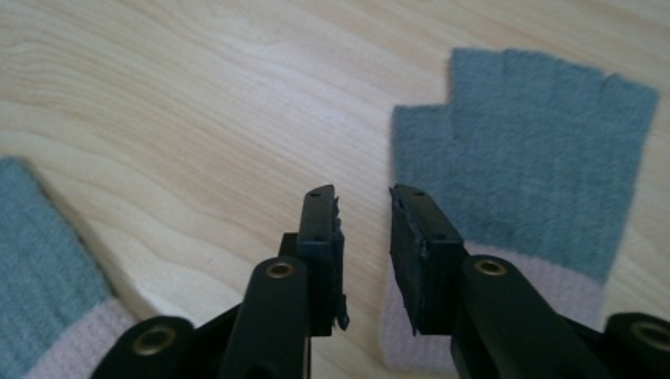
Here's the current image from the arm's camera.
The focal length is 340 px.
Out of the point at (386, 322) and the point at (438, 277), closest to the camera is the point at (438, 277).
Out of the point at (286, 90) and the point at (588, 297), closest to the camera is the point at (588, 297).
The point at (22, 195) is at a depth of 169 millimetres.
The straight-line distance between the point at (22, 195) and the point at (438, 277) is 202 millimetres.
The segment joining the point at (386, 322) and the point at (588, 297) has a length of 78 millimetres.
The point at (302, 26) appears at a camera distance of 190 millimetres.
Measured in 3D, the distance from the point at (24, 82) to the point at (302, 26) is 161 millimetres.
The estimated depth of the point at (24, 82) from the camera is 194 millimetres.
